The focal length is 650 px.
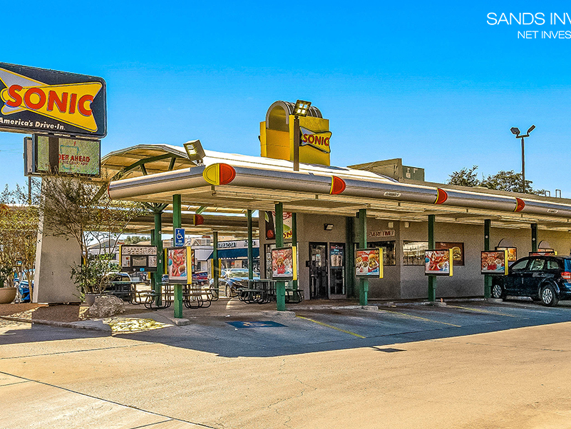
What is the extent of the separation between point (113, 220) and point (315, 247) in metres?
8.48

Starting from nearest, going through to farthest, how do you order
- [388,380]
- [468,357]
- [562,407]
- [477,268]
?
[562,407]
[388,380]
[468,357]
[477,268]

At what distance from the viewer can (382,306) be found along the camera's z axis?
2205cm

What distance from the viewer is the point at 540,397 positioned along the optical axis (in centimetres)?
827

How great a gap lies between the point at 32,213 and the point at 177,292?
686 centimetres

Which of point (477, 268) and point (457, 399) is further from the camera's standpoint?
point (477, 268)

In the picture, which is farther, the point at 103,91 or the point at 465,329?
the point at 103,91

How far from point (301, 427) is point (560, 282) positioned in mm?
18453

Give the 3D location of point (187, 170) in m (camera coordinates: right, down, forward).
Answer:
(-2.37, -1.04, 15.91)

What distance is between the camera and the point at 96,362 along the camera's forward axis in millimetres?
11863

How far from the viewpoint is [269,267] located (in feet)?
89.5

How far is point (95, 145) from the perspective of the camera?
72.3ft

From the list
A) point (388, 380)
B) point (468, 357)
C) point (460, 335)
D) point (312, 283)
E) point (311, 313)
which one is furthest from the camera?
point (312, 283)

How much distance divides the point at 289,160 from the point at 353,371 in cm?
1374

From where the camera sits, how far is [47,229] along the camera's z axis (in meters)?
21.0

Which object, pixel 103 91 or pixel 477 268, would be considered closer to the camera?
pixel 103 91

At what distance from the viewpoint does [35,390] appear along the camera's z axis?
31.0 feet

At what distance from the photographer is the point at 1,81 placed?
20009 mm

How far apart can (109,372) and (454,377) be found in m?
5.61

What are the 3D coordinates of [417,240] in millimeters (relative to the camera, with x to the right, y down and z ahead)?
(5743, 1118, 28152)

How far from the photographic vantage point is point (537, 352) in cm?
1221

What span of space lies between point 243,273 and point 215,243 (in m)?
3.83

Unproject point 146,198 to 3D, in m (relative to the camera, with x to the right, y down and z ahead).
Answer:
(-3.89, -0.45, 18.52)
